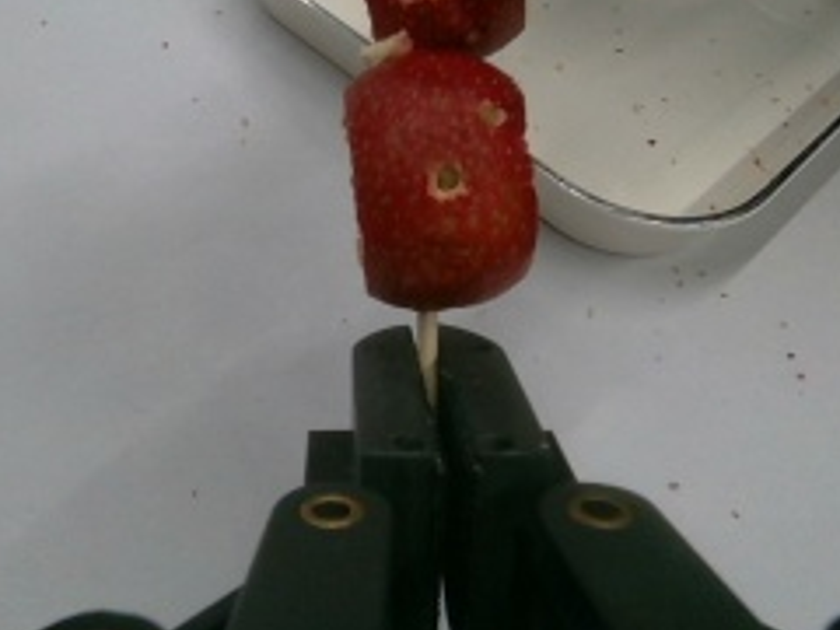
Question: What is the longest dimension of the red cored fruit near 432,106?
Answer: 0.028 m

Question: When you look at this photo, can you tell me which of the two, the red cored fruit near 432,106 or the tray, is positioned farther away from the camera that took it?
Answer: the tray

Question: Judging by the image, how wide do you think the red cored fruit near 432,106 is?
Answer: 0.020 m

